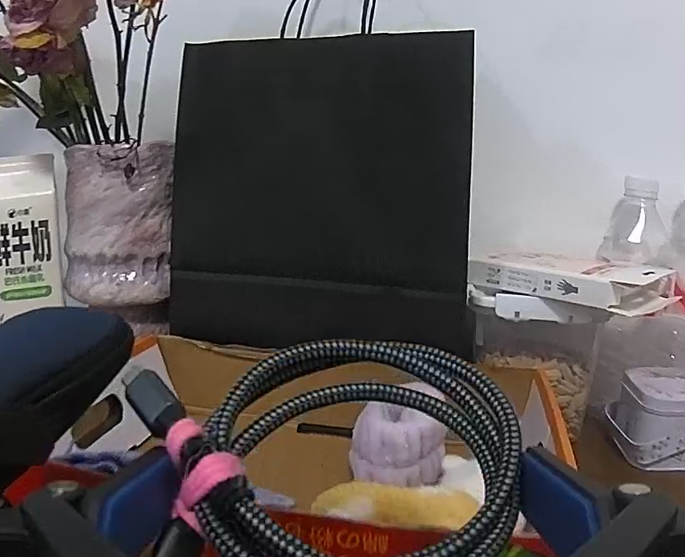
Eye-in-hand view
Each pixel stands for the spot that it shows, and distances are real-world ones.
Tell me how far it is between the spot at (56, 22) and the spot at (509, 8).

About 400 millimeters.

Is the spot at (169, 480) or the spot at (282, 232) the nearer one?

The spot at (169, 480).

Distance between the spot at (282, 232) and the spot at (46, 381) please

About 316 millimeters.

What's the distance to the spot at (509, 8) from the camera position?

About 508 millimeters.

